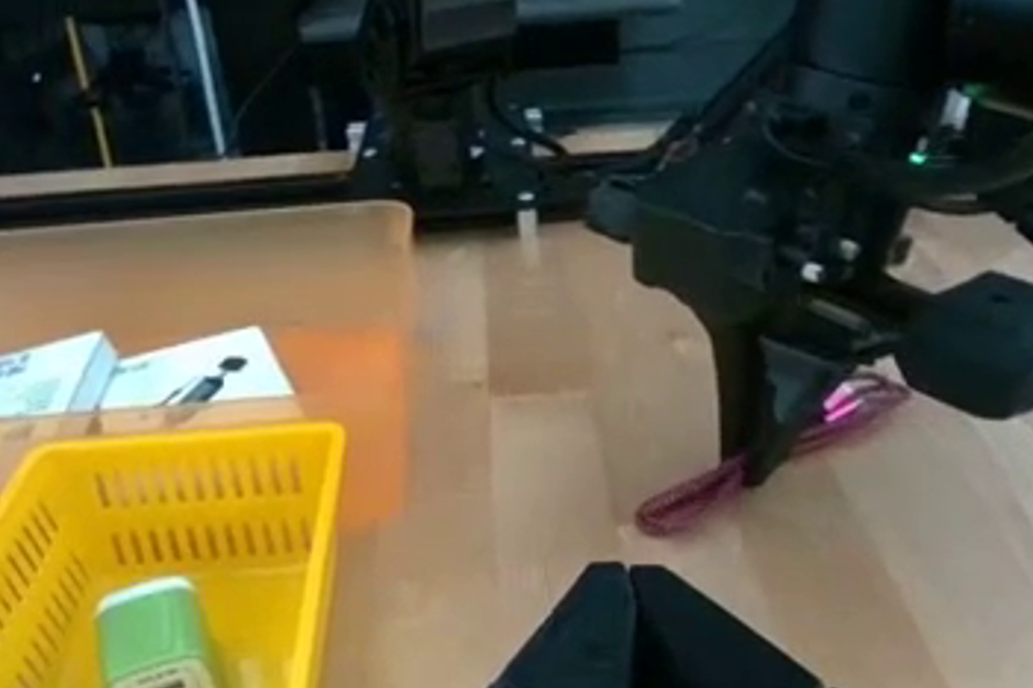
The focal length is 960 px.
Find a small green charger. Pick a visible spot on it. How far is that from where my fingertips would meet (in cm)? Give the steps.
Where the fingertips would meet: pixel (603, 613), depth ≈ 11.0 cm
Small green charger: pixel (148, 615), depth ≈ 29.0 cm
Forward = object depth - fingertip depth = 29.0 - 11.0 = 18.0 cm
Right of the fingertips ≈ -12.2 cm
Down from the fingertips ≈ 3.3 cm
Total distance = sqrt(forward^2 + right^2 + down^2) = sqrt(18.0^2 + (-12.2)^2 + 3.3^2) = 22.0 cm
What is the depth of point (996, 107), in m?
0.256
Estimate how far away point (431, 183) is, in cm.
60.5
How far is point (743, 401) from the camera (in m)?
0.356
